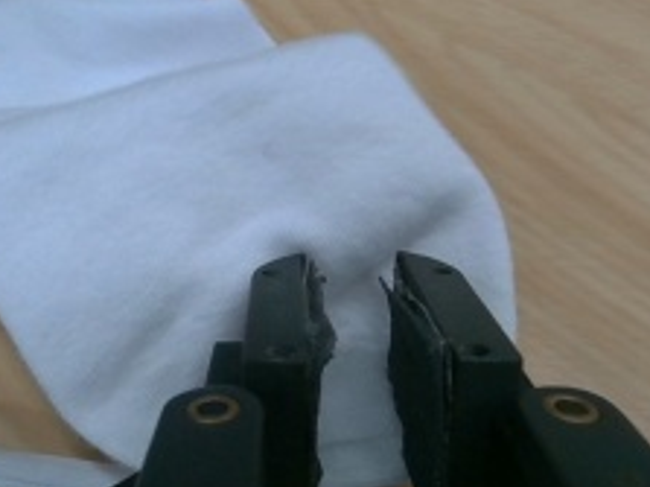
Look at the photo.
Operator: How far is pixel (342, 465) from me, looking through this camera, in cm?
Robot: I'd say 8.8cm.
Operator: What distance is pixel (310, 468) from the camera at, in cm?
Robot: Its depth is about 7.3cm.
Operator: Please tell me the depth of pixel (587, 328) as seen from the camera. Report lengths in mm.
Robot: Approximately 116mm.
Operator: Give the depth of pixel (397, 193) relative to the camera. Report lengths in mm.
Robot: Around 113mm.
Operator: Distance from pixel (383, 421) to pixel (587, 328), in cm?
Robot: I get 4.8cm.
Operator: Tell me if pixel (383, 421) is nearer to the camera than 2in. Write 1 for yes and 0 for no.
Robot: 0
